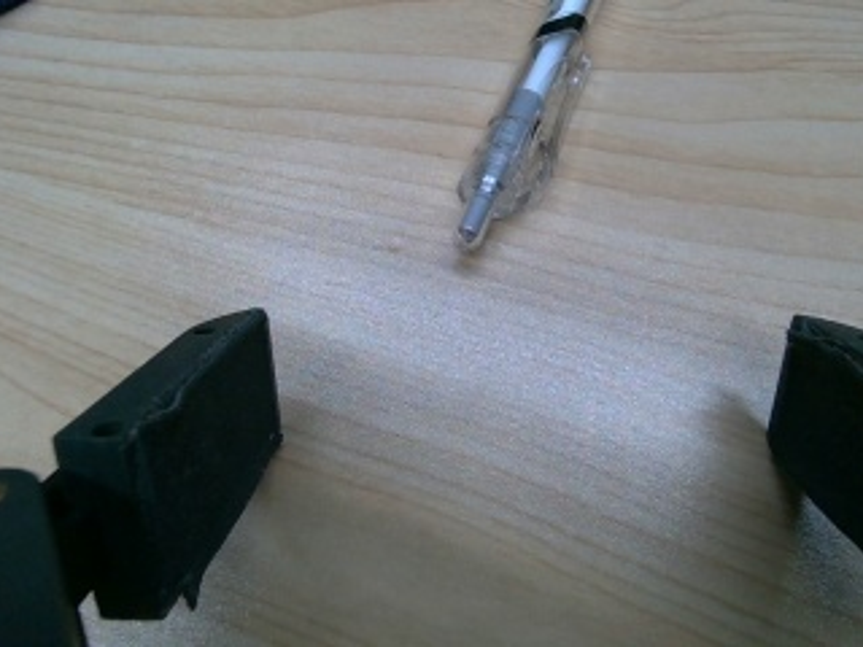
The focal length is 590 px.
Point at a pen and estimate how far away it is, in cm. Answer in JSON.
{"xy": [505, 181], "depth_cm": 11.2}
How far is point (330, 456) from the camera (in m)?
0.098
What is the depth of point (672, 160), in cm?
12.6
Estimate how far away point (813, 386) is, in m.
0.079
